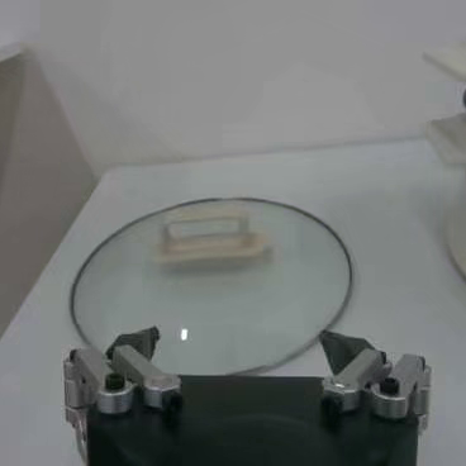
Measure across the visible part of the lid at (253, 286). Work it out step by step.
True size ≈ 27.6 cm
Edges: (74, 286), (351, 286)
Apparent size = 351 - 74 = 277 px
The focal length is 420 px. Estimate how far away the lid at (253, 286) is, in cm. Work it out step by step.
Depth = focal length * true size / apparent size = 420 * 27.6 / 277 = 41.8 cm
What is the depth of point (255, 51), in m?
0.579
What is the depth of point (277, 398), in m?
0.152
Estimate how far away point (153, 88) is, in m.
0.613
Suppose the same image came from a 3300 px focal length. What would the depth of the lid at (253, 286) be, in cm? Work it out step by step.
Depth = focal length * true size / apparent size = 3300 * 27.6 / 277 = 328.8 cm
